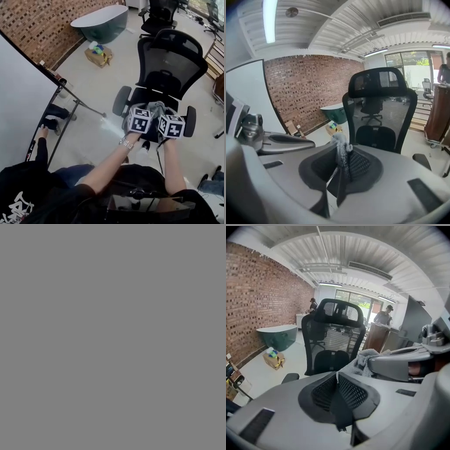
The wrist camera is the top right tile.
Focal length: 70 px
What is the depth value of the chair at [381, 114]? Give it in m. It's 0.376 m away.
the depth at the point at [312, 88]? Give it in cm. 185.9 cm.
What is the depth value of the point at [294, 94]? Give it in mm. 1578 mm or so.
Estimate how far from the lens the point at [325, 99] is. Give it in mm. 2209 mm, roughly.
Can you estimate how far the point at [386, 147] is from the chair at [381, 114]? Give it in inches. Around 11.1 in.
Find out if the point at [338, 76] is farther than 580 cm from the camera No.
